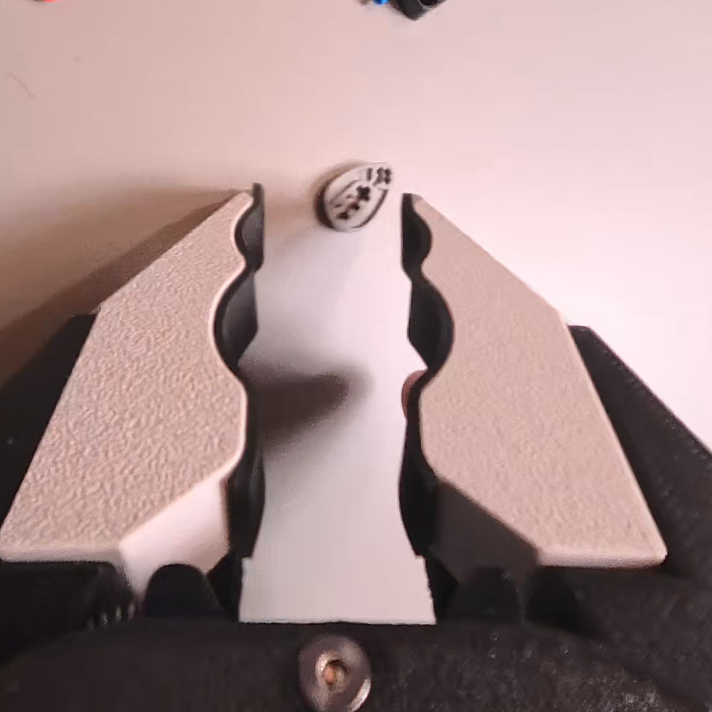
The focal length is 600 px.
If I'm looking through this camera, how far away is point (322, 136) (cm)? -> ~15.5 centimetres
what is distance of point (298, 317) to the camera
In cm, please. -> ~15.7 centimetres
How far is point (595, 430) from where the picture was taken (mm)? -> ~79 millimetres
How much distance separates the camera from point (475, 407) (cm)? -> ~8.2 centimetres
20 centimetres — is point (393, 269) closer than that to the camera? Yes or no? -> Yes
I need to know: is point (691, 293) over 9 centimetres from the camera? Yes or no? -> Yes
